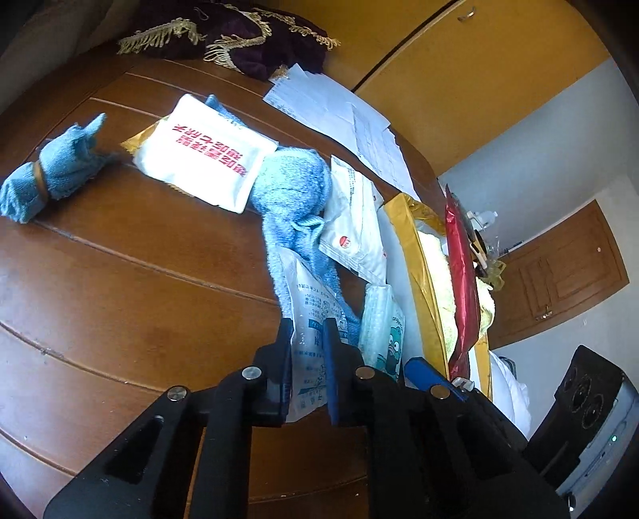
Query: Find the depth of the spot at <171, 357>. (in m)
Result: approximately 0.104 meters
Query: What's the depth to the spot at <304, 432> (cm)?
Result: approximately 12.6 centimeters
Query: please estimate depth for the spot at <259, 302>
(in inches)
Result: approximately 5.8 inches
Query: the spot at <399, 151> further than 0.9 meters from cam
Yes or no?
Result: no
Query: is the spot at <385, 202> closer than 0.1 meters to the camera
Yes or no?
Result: no
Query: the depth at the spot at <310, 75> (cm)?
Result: approximately 39.3 centimeters
